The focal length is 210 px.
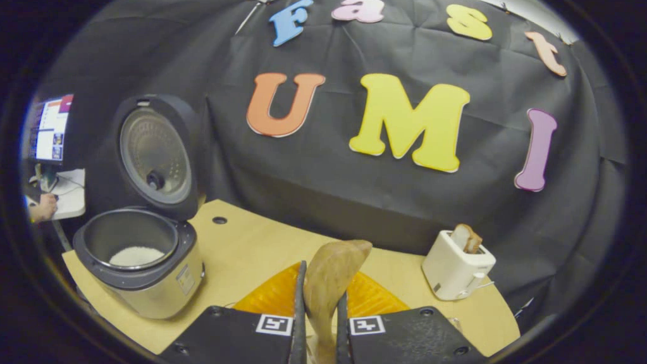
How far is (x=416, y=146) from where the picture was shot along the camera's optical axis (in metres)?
0.613

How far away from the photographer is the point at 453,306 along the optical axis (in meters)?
0.369

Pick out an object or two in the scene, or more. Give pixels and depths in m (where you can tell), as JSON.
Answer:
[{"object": "white toaster", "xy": [457, 267], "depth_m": 0.395}, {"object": "spoon", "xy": [331, 276], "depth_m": 0.100}, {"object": "cooker", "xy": [138, 264]}]

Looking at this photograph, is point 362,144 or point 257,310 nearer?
point 257,310

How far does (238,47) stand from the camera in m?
0.800

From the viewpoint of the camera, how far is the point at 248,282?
419 mm

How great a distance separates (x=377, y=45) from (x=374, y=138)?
1.413ft

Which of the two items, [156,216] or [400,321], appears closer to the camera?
[400,321]

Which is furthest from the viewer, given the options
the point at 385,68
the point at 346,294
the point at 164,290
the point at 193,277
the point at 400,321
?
the point at 385,68

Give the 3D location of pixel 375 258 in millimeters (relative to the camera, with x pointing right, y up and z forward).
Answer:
(170, -274, 610)

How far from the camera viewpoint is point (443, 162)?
0.582 metres

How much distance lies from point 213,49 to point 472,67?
112.7 cm

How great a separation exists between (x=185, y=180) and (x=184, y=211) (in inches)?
2.95

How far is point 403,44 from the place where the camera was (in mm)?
575

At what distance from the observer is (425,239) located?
0.635 meters

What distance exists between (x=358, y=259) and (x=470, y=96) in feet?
2.377

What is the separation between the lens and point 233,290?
1.240 ft

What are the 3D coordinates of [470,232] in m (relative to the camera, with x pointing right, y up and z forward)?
(0.413, -0.153, 0.460)
